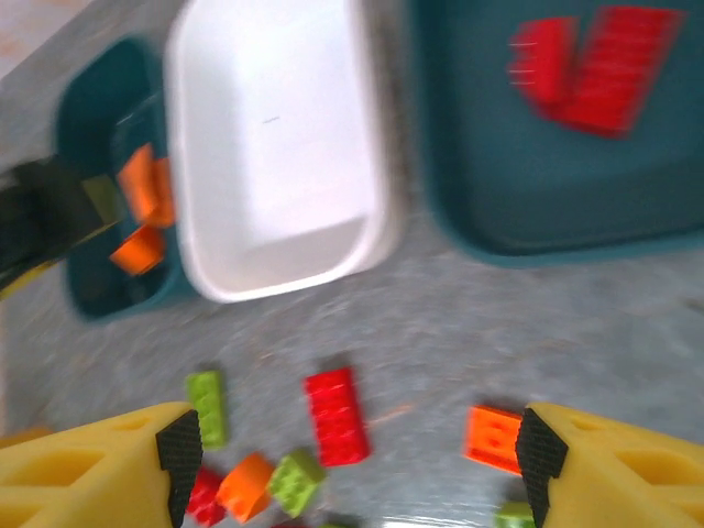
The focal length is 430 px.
Operator: Edge to edge, how wide is the lime green lego seen at (299, 475)? Tell me briefly.
Robot: Roughly 3.4 cm.
Operator: How far is it from the lime green lego seen at (299, 475) over to the white container seen at (289, 206)? Answer in a sentence.
Robot: That's roughly 20.5 cm.
Operator: How much distance separates the camera from the white container? Tell me briefly.
Robot: 35.2 cm.
